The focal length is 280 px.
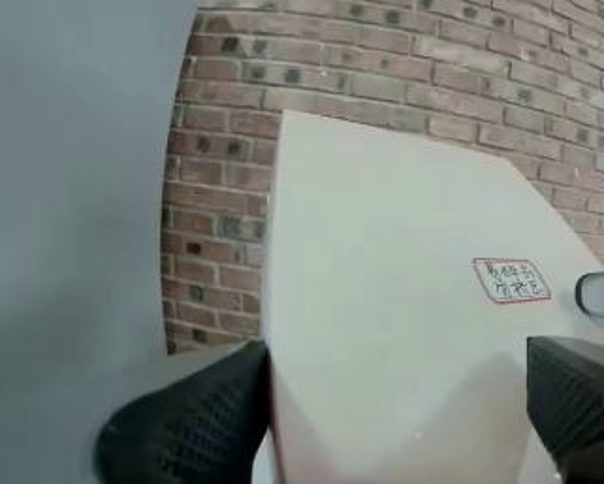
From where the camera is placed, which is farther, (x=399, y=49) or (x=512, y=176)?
(x=399, y=49)

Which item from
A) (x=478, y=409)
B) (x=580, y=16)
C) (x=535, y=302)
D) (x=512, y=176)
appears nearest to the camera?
(x=478, y=409)

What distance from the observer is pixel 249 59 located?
1.894 feet

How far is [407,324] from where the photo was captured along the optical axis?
3.48 inches

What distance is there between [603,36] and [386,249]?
966mm

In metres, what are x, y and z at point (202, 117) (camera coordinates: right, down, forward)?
(-0.239, -0.274, 0.628)

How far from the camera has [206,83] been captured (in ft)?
1.998

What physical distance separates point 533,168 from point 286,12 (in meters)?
0.691

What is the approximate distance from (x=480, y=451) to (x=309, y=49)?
68.2 centimetres

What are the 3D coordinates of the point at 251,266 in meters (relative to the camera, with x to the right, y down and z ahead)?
(-0.118, 0.057, 0.683)

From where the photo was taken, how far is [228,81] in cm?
59.8

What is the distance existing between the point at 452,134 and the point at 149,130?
2.031 feet

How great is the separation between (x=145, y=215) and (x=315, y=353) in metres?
0.588

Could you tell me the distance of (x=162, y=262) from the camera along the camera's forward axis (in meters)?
0.728

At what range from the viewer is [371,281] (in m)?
0.097

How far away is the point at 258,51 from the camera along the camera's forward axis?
569 mm

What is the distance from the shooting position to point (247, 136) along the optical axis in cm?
61.7

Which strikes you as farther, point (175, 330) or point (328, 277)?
point (175, 330)

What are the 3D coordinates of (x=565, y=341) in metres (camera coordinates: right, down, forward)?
(0.074, 0.033, 0.058)

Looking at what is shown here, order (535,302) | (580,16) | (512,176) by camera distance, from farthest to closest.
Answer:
(580,16) > (512,176) > (535,302)

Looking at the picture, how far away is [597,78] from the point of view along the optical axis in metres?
0.393

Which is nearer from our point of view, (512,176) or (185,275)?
(512,176)

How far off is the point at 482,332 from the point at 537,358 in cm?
2.4
